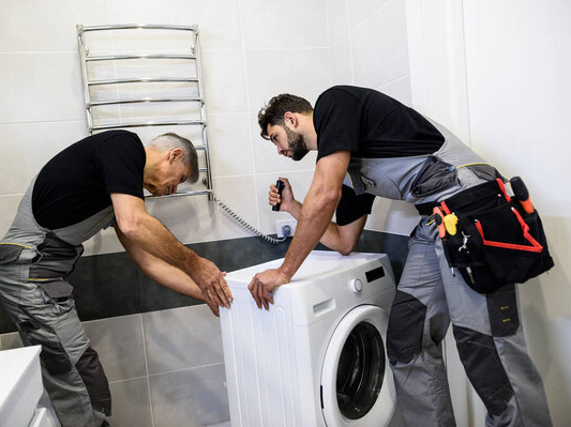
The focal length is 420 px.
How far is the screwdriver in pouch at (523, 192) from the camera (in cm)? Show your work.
Edge pixels: (515, 176), (528, 213)
Real size ≈ 11.4 cm
Apparent size = √((528 − 515)² + (213 − 176)²) = 39 px
Distance = focal length × real size ÷ apparent size = 420 × 11.4 ÷ 39 = 122.8 cm
